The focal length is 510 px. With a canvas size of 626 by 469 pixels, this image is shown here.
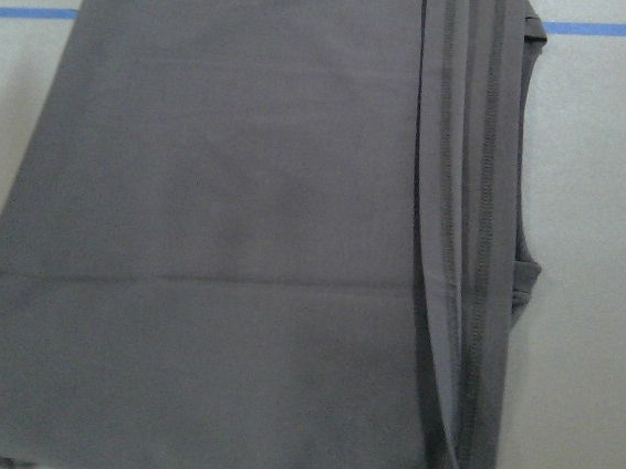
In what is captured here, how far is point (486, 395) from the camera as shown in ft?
0.946

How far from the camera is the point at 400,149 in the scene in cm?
34.7

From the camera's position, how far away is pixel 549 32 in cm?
36.2

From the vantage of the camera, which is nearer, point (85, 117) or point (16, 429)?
point (16, 429)

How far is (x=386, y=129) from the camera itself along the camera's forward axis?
352 mm

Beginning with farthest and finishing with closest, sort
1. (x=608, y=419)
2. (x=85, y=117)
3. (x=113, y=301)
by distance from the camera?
1. (x=85, y=117)
2. (x=113, y=301)
3. (x=608, y=419)

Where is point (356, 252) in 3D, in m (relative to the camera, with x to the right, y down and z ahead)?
(0.028, 0.012, 0.326)

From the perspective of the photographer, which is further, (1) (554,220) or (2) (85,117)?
(2) (85,117)

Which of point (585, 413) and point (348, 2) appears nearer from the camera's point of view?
point (585, 413)

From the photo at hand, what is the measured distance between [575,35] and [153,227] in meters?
0.326

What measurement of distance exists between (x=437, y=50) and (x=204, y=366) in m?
0.270

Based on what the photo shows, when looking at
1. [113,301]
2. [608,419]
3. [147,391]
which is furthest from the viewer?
[113,301]

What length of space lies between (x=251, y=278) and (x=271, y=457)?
0.348ft

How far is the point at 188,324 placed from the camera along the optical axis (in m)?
0.324

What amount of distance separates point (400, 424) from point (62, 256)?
0.801 ft

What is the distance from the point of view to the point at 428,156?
1.111 feet

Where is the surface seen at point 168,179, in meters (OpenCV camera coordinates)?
(-0.100, -0.038, 0.359)

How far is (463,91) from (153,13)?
252 mm

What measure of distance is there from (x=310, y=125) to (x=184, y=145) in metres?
0.091

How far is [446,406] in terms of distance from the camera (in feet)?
0.952

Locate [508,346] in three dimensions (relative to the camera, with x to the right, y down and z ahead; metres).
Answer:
(0.113, 0.065, 0.294)

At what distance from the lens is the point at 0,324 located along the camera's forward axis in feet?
1.111

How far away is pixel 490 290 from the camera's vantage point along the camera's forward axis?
0.306m
